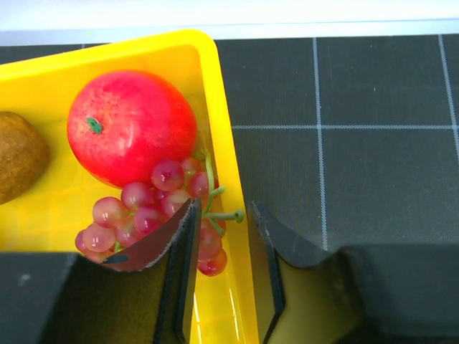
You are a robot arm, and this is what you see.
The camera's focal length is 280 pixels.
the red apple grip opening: 0.07 m.
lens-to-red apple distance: 0.16 m.
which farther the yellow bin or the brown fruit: The brown fruit.
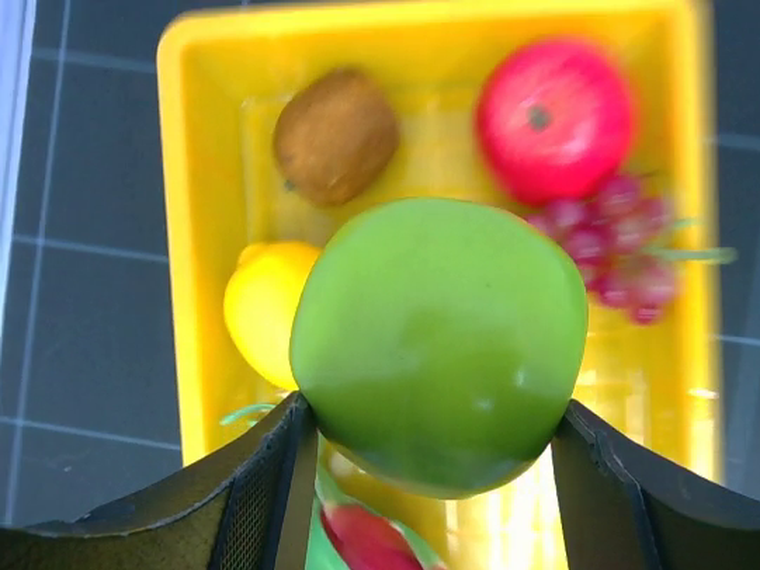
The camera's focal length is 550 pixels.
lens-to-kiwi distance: 0.26 m.
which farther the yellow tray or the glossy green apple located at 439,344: The yellow tray.
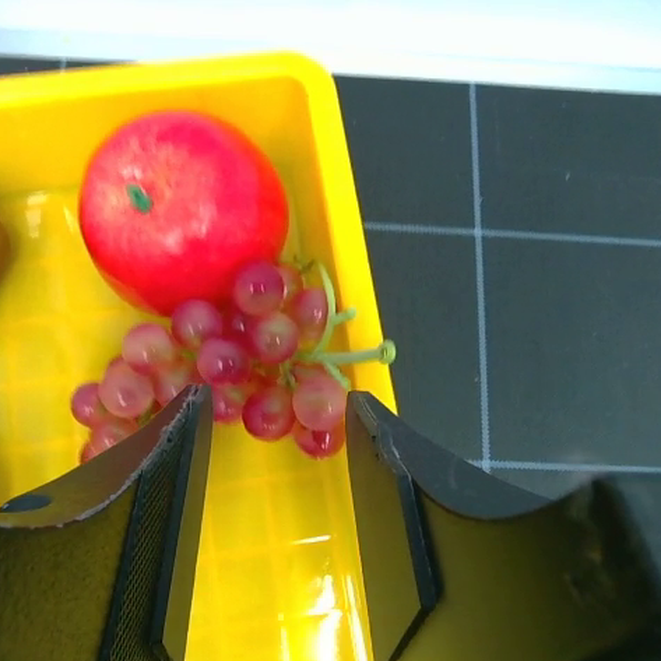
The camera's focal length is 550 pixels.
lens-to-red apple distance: 0.18 m.
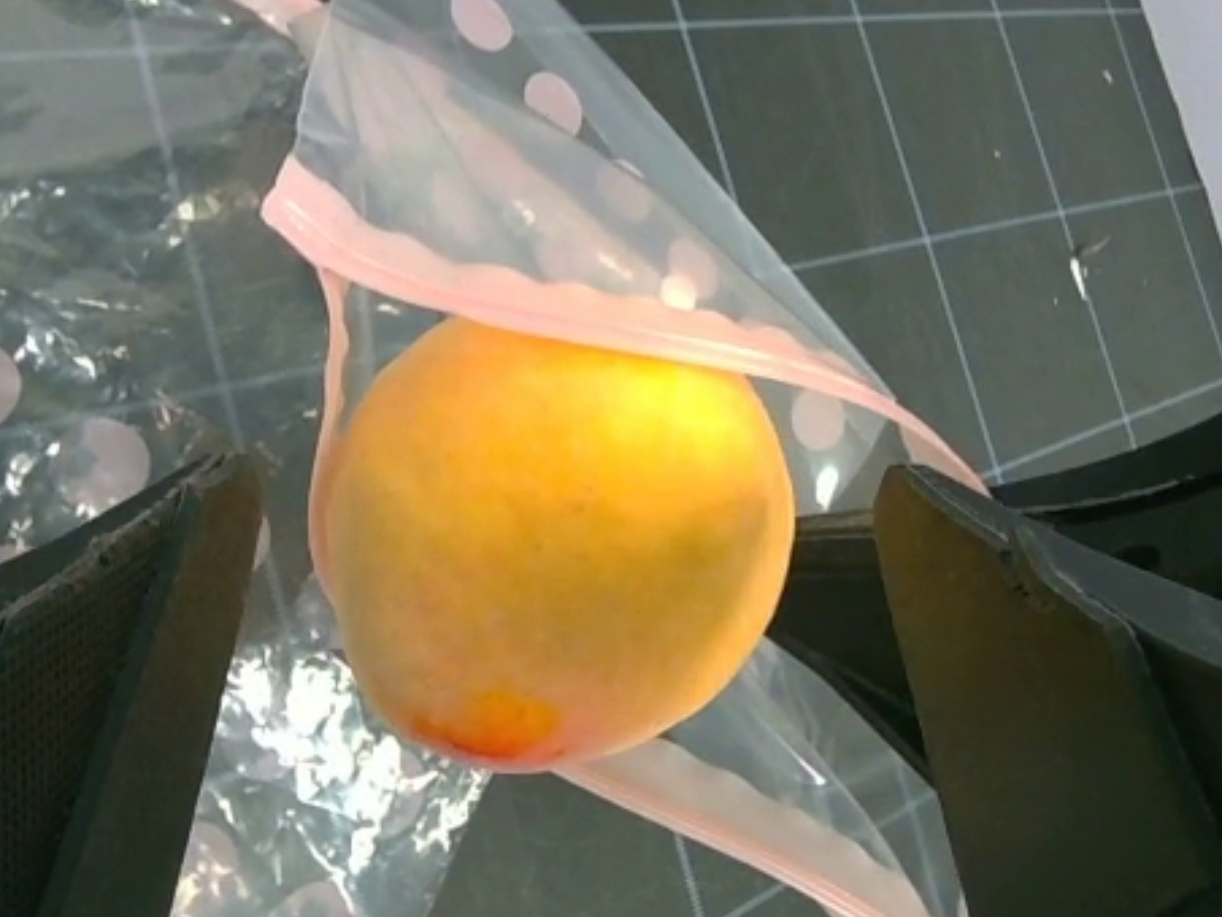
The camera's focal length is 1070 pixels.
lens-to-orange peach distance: 0.15 m.
